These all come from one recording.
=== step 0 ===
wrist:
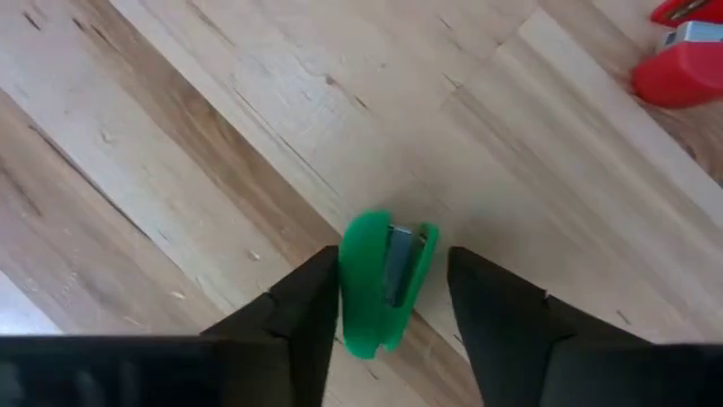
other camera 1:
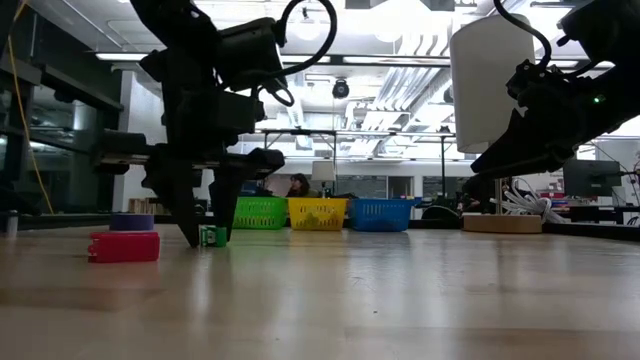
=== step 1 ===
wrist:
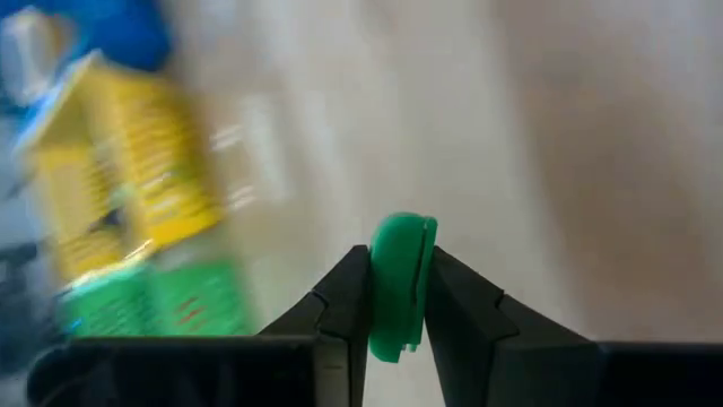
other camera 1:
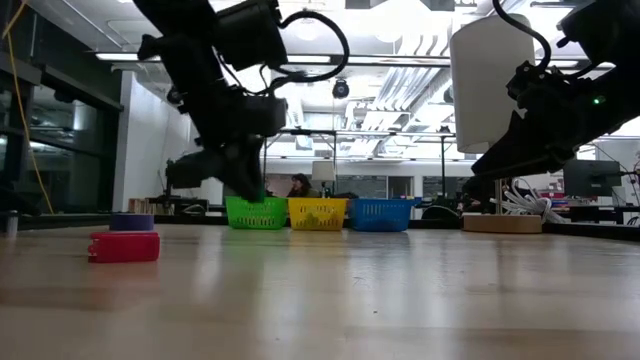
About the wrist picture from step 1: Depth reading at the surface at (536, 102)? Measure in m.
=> I'd say 0.121 m.
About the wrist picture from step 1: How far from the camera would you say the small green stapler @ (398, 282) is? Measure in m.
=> Around 0.093 m.
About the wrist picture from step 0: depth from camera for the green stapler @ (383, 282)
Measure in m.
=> Maybe 0.094 m.
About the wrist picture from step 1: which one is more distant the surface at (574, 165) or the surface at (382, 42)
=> The surface at (382, 42) sits farther back.
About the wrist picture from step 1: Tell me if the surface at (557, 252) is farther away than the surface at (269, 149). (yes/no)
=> no
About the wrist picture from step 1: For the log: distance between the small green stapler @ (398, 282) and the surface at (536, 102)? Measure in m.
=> My estimate is 0.078 m.
